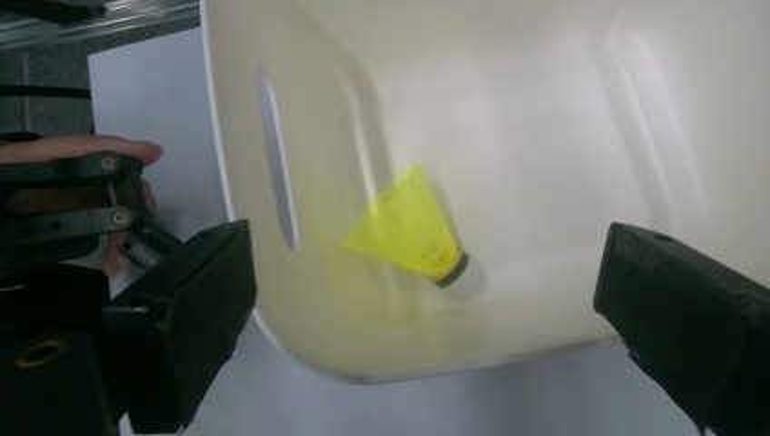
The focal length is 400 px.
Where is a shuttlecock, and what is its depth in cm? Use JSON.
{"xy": [400, 233], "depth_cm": 25.6}
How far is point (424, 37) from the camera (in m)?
0.273
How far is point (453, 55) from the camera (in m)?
0.278
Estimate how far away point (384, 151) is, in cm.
27.3
